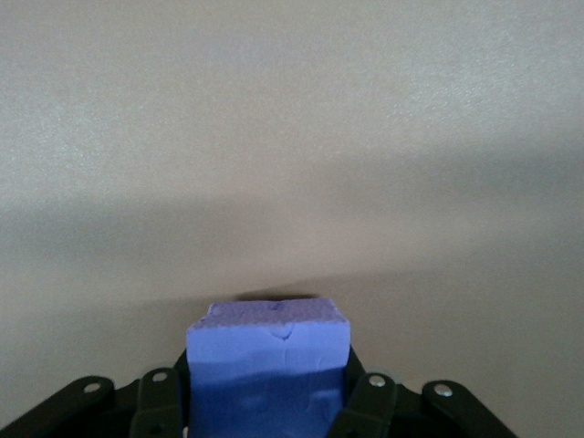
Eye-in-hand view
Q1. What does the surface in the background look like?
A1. Plain, smooth and greyish-beige

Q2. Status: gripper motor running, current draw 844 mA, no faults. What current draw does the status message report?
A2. 844 mA

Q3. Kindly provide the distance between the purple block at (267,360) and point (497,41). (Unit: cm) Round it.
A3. Roughly 17 cm.

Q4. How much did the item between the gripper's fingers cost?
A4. I can't tell its price from the photo.

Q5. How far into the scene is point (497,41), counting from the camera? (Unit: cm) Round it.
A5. I'd estimate 16 cm.

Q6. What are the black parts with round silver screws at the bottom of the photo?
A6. The gripper's fingers

